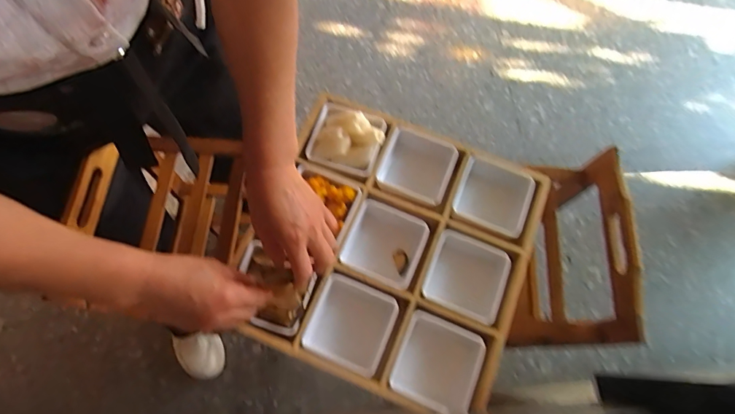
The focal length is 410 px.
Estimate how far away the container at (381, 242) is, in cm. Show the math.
Edge pixels: (350, 226), (420, 258)
Physical size ≈ 9.9 cm
Size in the image = sqrt((420 - 350)^2 + (258 - 226)^2) = 77 px
Distance = focal length * physical size / size in the image = 410 * 9.9 / 77 = 52.7 cm
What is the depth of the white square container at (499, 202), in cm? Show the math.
Edge pixels: (458, 184), (529, 209)
Physical size ≈ 10.1 cm
Size in the image = sqrt((529 - 458)^2 + (209 - 184)^2) = 75 px
Distance = focal length * physical size / size in the image = 410 * 10.1 / 75 = 55.2 cm
